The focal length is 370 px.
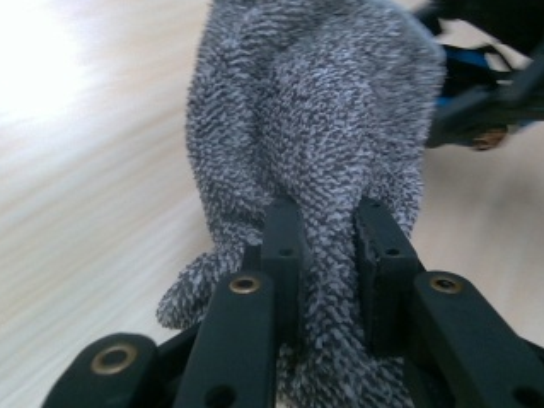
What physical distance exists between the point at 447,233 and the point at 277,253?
0.19 metres

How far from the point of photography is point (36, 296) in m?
0.16

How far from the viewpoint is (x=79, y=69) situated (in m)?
0.24

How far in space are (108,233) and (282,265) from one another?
138 mm

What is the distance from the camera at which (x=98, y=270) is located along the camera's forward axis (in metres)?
0.17

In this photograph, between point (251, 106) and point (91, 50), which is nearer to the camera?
point (251, 106)

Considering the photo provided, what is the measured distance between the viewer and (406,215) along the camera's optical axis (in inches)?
4.49

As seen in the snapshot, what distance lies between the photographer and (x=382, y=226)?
0.09m

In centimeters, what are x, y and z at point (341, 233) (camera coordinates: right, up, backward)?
(1.8, -0.7, -9.2)

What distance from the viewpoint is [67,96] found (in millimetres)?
230

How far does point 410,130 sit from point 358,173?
0.04 metres

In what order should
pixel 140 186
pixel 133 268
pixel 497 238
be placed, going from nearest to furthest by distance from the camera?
pixel 133 268 → pixel 140 186 → pixel 497 238

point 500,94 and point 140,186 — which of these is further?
point 140,186

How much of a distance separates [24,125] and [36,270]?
0.09 meters

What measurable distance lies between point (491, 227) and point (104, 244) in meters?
0.24

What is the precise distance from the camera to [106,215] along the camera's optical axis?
191mm

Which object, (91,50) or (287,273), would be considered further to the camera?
(91,50)

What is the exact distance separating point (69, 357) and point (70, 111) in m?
0.14

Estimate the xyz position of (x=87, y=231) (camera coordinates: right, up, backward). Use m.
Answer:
(-0.089, -0.013, -0.184)

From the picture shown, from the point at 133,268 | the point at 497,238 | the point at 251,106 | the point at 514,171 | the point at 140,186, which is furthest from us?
the point at 514,171

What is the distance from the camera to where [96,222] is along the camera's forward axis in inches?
7.38

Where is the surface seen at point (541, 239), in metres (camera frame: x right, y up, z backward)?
(0.190, -0.025, -0.250)

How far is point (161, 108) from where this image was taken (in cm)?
24.2
